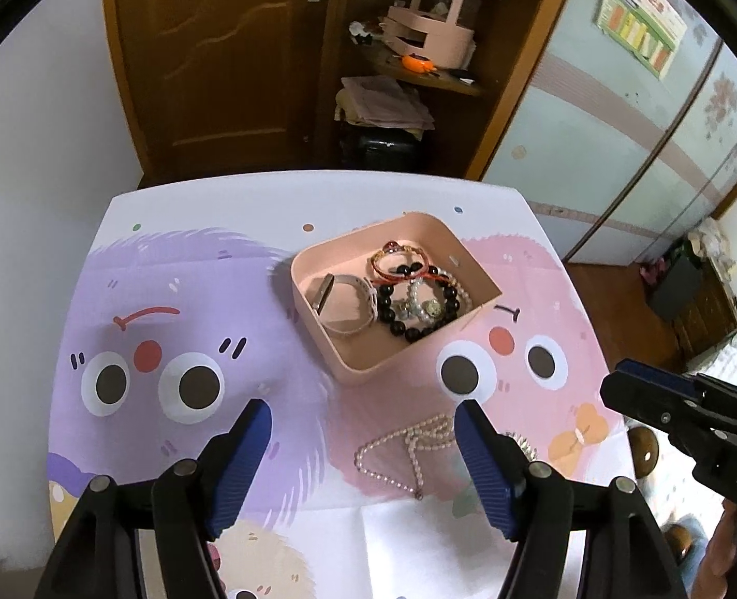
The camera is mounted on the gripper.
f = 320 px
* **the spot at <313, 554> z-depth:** 7.4 inches.
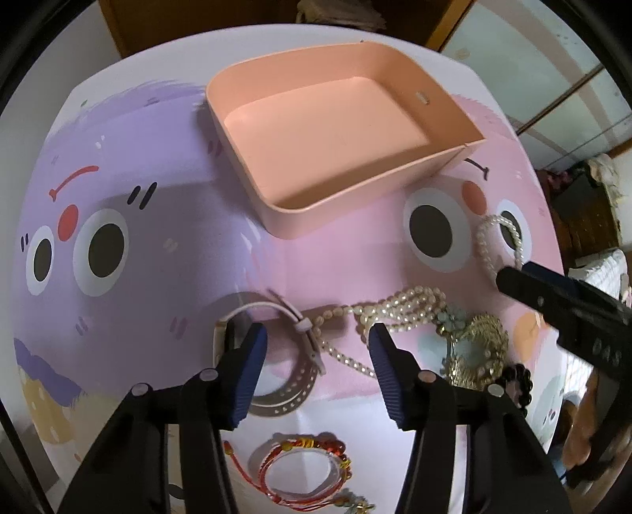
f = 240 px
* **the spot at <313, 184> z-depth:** 6.5 inches.
